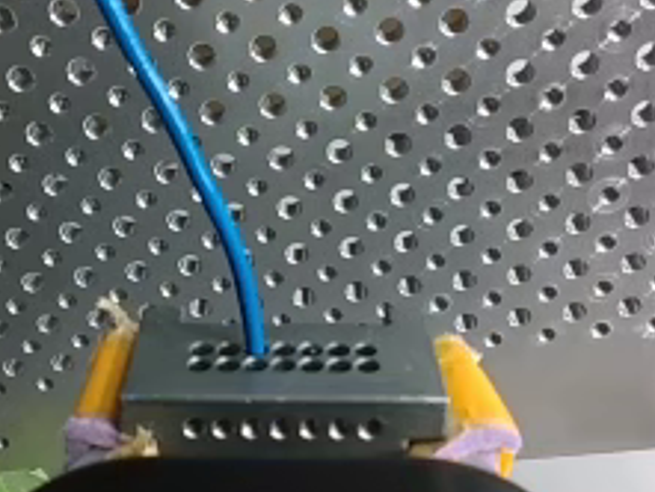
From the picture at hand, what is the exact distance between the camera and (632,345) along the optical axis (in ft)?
1.146

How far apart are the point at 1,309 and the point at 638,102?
0.237 metres

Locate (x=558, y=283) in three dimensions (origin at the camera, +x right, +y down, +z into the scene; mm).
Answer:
(84, 13, 333)

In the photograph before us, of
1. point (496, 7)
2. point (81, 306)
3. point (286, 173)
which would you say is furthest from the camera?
point (81, 306)

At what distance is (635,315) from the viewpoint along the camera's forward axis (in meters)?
0.342

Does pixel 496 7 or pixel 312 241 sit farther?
pixel 312 241

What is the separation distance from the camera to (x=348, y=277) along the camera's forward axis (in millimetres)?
330

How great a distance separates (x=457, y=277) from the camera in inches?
13.23

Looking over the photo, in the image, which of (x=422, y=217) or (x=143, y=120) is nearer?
(x=143, y=120)

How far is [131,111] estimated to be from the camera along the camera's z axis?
28.9 cm

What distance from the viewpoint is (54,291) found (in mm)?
327

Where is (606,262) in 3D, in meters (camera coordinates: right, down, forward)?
(0.100, 0.006, 0.328)

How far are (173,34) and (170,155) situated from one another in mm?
43

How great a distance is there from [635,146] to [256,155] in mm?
126

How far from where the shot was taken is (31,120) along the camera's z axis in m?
0.289

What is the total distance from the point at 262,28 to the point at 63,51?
0.063 m

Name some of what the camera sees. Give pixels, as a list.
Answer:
- blue cable [146, 69]
- dark perforated connector block [286, 395]

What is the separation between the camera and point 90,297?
33.0 cm
